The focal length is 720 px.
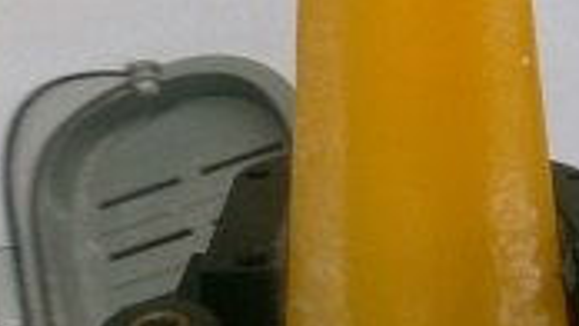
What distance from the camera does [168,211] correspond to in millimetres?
209

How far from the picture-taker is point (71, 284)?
20.2cm

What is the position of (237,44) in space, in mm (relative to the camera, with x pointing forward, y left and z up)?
(271, 18, 42)

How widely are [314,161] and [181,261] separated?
0.123m

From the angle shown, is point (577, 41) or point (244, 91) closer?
point (244, 91)

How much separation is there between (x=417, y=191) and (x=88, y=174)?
0.497 ft

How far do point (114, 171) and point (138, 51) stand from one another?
0.218 ft

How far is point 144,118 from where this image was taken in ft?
0.719

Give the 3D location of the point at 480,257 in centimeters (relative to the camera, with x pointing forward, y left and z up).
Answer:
(8.0, -2.2, -1.1)

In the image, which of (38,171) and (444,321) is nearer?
(444,321)

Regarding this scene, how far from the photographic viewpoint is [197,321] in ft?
0.256

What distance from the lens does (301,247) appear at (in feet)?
0.273

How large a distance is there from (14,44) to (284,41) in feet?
0.308

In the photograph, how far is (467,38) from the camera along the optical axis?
0.308ft

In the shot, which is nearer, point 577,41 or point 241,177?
point 241,177

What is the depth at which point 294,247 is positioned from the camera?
84mm

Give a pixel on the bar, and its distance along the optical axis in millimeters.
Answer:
(414, 251), 81 millimeters

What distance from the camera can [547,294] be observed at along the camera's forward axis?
0.077 m
